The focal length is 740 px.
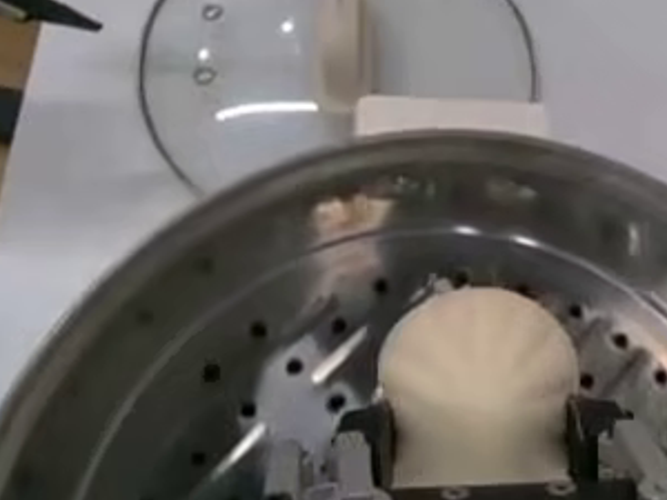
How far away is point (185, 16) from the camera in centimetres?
54.2

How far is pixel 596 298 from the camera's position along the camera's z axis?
286 mm

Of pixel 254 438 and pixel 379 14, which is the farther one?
pixel 379 14

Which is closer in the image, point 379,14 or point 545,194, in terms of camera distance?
point 545,194

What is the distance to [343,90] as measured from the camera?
0.479 meters

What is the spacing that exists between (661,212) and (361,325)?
0.121 m

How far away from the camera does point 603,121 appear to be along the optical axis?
0.483m

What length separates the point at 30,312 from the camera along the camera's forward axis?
1.567ft

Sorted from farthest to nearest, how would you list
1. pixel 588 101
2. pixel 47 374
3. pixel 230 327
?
pixel 588 101
pixel 230 327
pixel 47 374

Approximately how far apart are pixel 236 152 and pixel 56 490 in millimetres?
282

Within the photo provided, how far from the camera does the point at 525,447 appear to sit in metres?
0.201

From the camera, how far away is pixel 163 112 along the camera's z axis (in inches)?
20.34

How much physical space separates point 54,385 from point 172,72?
34.0 centimetres

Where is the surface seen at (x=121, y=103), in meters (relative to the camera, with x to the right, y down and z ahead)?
(-0.141, -0.099, 0.526)

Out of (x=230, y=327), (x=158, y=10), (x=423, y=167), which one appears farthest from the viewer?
(x=158, y=10)

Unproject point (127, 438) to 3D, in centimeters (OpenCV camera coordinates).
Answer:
(-7.1, 6.7, 27.4)

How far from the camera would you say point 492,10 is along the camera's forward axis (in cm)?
52.1

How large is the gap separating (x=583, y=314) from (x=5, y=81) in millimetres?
1387

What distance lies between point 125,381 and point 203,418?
3.3cm

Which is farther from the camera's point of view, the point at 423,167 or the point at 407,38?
the point at 407,38

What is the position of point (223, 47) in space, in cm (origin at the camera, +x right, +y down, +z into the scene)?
(-7.4, -14.1, 52.9)

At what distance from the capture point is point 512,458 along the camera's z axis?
19.9 centimetres

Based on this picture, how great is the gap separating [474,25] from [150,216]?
25.7 cm
